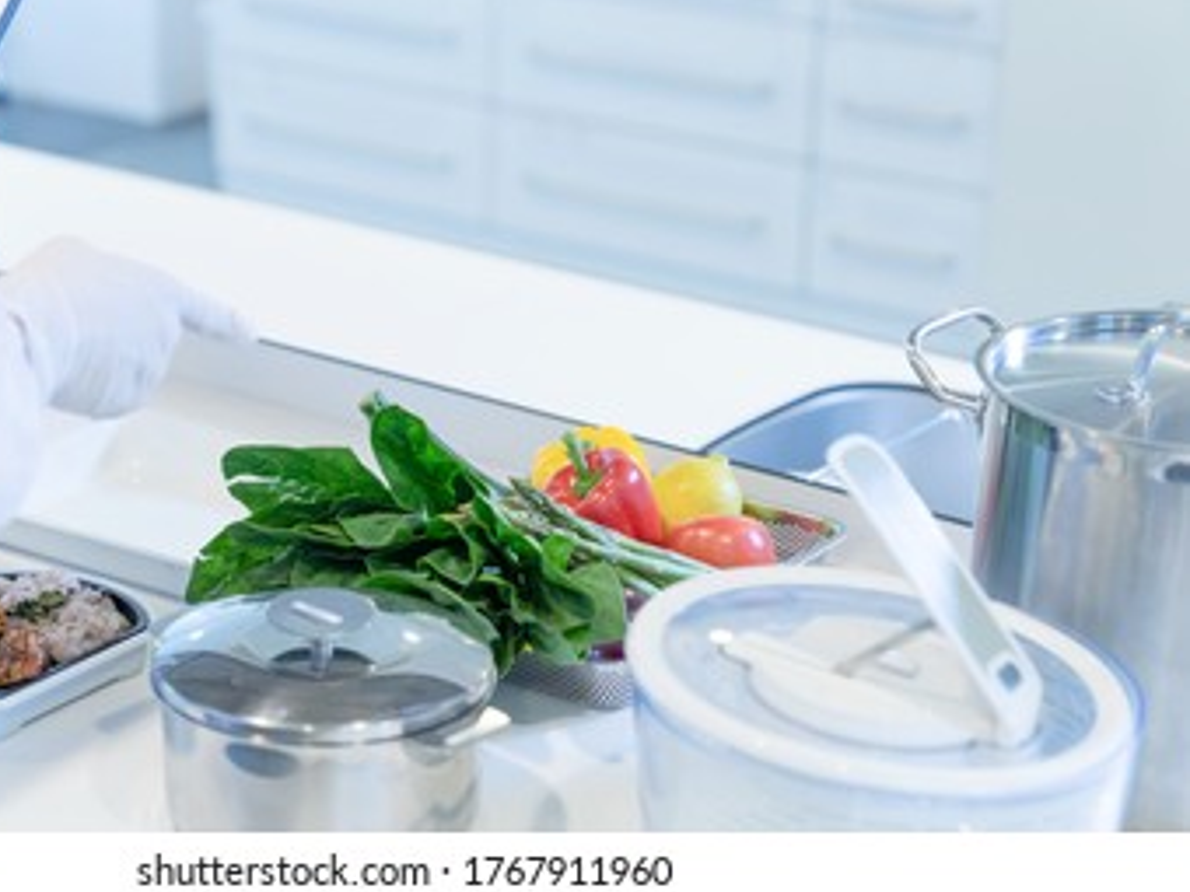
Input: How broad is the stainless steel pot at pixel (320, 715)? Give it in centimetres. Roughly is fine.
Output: I'd say 17 cm.
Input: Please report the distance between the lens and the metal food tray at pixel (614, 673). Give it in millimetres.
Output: Maybe 2204 mm.
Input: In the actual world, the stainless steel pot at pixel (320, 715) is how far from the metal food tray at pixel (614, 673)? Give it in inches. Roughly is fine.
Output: Approximately 12 in.
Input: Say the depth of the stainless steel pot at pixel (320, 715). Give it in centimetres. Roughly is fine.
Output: Looks like 195 cm.
